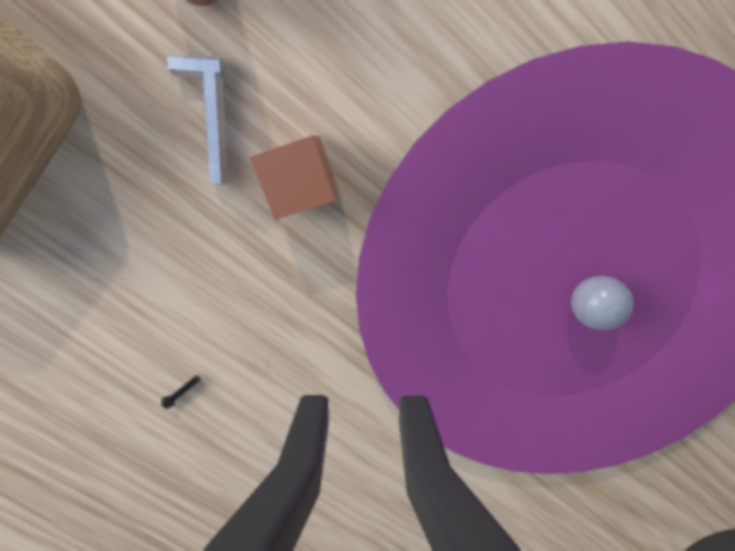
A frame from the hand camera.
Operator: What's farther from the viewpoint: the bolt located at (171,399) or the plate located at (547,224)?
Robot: the bolt
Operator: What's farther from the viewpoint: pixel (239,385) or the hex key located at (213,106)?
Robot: pixel (239,385)
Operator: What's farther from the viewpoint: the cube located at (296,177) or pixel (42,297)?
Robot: pixel (42,297)
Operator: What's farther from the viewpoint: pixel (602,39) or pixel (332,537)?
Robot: pixel (332,537)
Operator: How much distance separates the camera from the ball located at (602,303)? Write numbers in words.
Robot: twenty-one centimetres
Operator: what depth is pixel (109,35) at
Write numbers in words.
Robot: twenty centimetres
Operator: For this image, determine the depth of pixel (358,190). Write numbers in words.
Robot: twenty-two centimetres
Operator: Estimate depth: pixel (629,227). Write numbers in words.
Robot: twenty-two centimetres
